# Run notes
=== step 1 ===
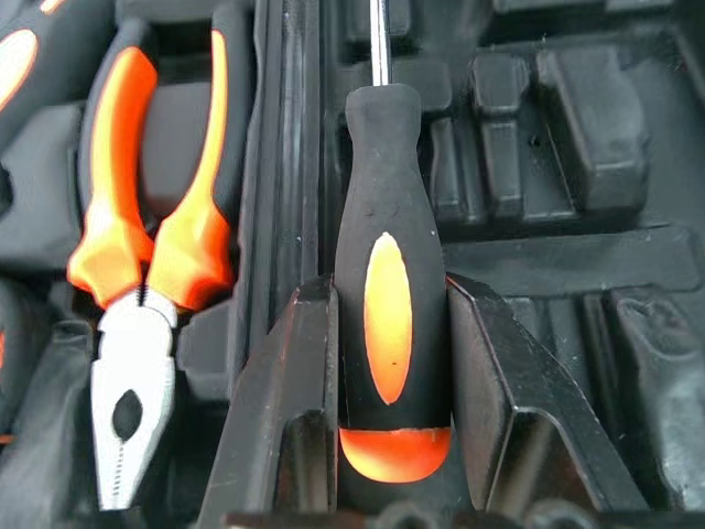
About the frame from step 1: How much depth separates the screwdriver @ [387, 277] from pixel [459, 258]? The extra depth of pixel [459, 258] over the screwdriver @ [387, 277] is 44 millimeters.
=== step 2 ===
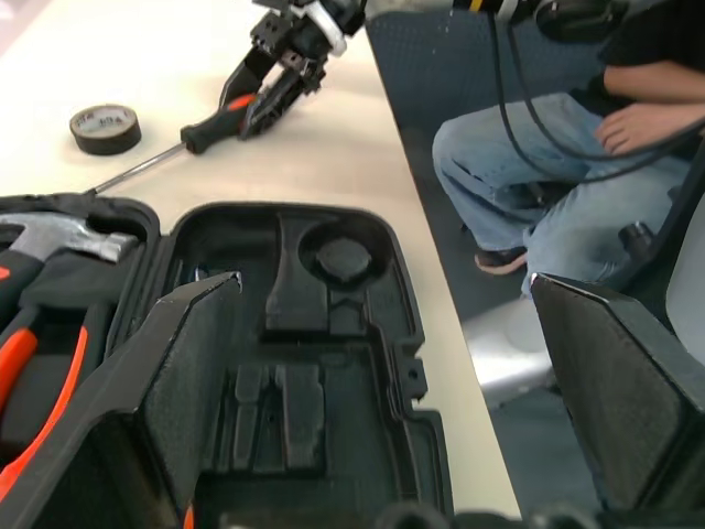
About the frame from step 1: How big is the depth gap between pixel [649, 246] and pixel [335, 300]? From the viewpoint, pixel [649, 246] is farther than pixel [335, 300] by approximately 40 millimeters.
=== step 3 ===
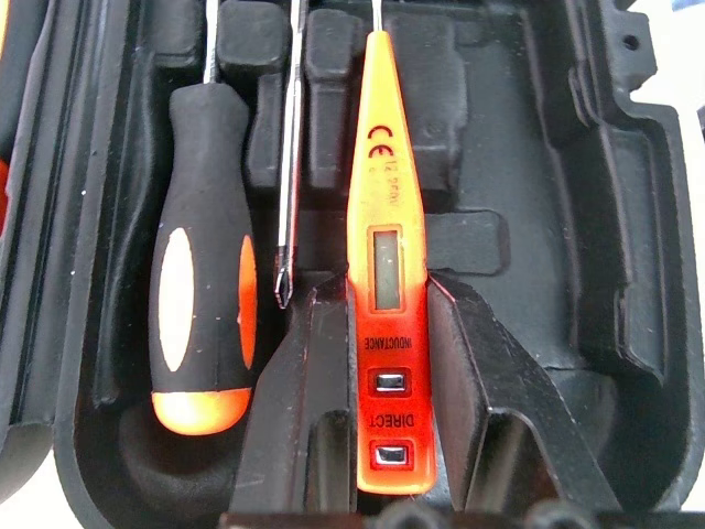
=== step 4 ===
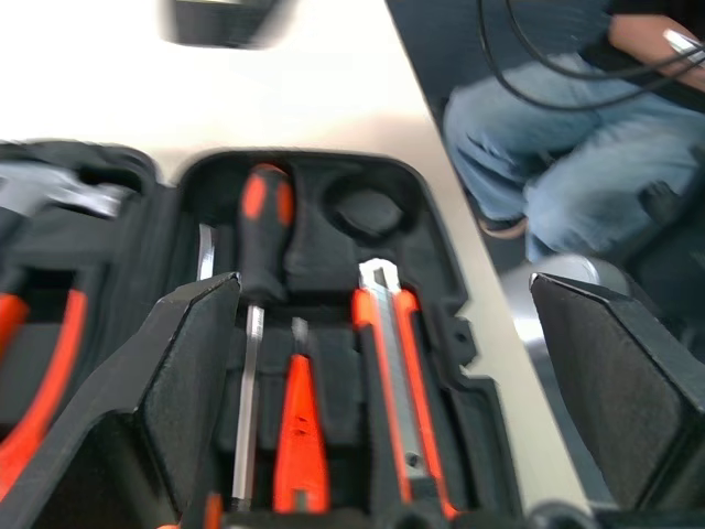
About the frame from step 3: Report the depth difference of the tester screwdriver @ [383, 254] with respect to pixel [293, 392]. The distance from the camera to the tester screwdriver @ [383, 254] exceeds that to pixel [293, 392] by 29 millimeters.
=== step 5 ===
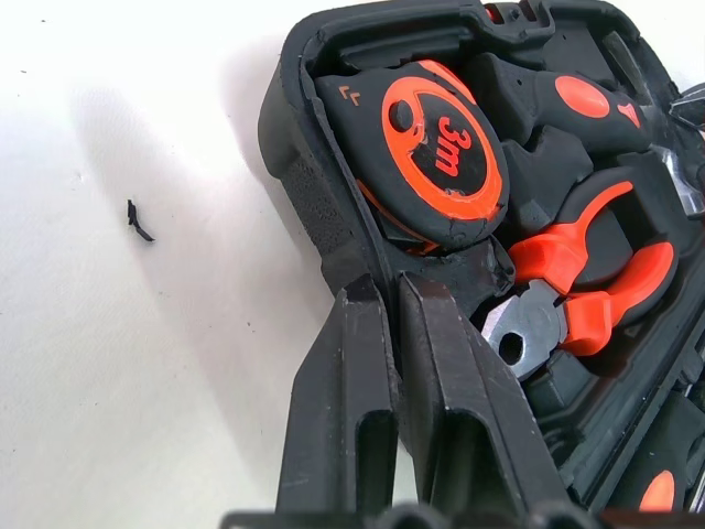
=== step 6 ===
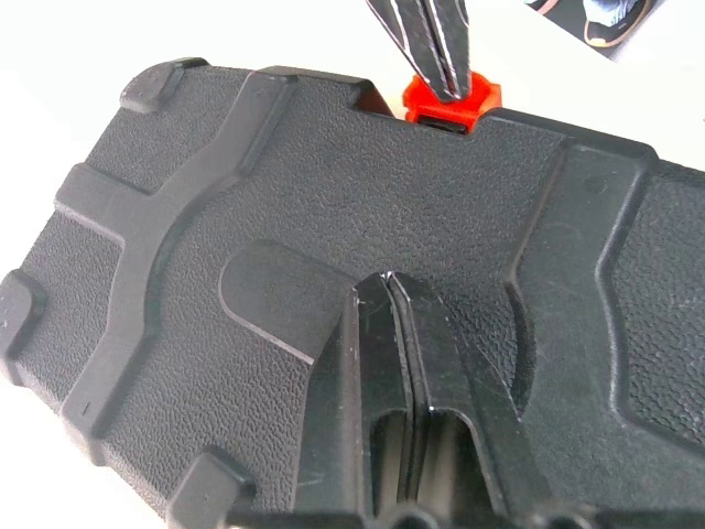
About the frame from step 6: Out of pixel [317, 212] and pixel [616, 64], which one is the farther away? Between pixel [317, 212] and pixel [616, 64], the object deeper in the scene is pixel [616, 64].
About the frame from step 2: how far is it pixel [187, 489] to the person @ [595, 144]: Measured in 3D, the distance from pixel [187, 489] to the person @ [595, 144] is 938 millimeters.
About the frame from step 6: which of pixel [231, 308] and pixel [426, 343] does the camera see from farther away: Seen from the camera, of pixel [231, 308] and pixel [426, 343] the further one is pixel [231, 308].
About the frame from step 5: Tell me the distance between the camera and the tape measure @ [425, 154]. The tape measure @ [425, 154] is at a depth of 116 millimeters.
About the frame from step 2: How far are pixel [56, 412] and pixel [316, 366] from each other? Measured in 3D, the distance from pixel [56, 412] to pixel [316, 366] is 115 millimeters.
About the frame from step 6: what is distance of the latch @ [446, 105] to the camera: The range from the camera to the latch @ [446, 105] is 122 millimeters.
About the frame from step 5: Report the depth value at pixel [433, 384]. Seen from the camera, pixel [433, 384] lies at a depth of 65 millimeters.
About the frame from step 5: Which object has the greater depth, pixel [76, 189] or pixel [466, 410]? Seen from the camera, of pixel [76, 189] and pixel [466, 410] the further one is pixel [76, 189].
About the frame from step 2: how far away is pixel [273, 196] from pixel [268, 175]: As the crow flies, pixel [268, 175] to pixel [273, 196] is 25 millimeters.
